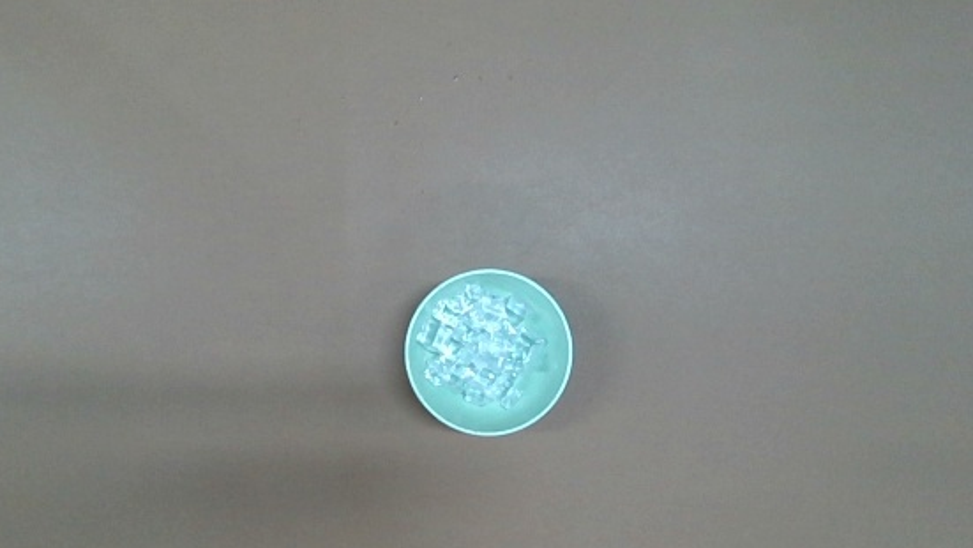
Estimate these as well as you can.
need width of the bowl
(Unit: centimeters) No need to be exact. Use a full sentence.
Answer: The bowl is approximately 14 cm in width.
